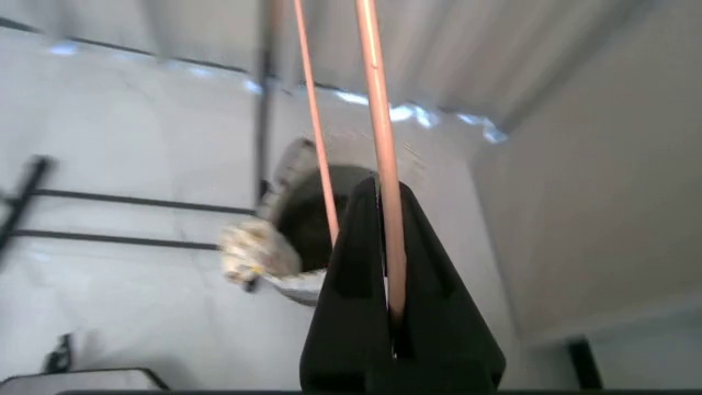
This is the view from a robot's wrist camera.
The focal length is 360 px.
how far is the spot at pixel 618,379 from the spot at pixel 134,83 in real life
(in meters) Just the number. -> 2.00
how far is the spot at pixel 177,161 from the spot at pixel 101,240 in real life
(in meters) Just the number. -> 0.36
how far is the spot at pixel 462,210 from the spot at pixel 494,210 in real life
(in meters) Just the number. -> 0.13
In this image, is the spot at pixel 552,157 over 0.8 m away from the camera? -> Yes
